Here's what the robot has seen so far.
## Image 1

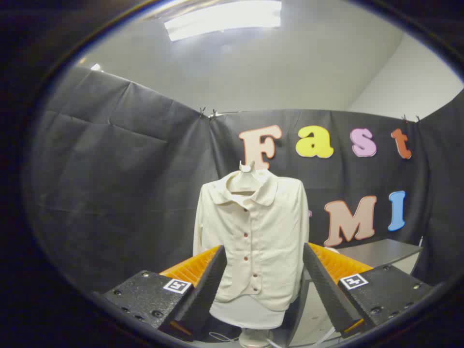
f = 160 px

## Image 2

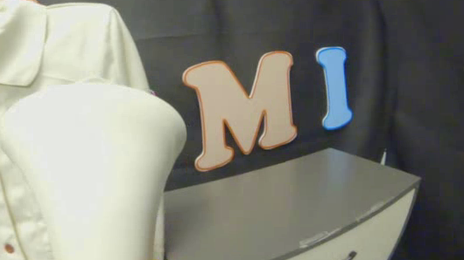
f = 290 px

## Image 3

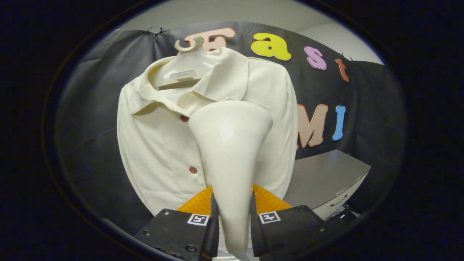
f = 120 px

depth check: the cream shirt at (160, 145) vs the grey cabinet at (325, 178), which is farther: The grey cabinet.
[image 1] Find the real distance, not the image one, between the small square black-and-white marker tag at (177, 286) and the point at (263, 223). 457 mm.
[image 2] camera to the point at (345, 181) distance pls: 548 mm.
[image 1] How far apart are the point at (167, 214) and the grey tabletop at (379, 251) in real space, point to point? 955 mm.
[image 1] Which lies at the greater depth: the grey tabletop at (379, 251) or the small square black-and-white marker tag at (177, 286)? The grey tabletop.
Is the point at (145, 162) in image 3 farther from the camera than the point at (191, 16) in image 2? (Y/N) N.
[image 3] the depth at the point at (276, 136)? 194 mm.
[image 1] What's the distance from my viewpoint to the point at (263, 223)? 489 mm.
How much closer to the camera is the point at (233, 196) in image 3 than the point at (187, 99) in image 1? 2177 mm.
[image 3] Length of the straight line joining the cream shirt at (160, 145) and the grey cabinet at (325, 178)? 507 mm.
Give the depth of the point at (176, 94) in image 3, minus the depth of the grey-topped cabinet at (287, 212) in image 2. -295 mm.
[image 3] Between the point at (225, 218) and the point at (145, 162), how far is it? 191 mm.
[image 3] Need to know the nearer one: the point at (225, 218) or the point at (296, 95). The point at (225, 218).
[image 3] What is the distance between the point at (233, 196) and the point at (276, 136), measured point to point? 138 mm.
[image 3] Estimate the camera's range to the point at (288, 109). 193 mm.
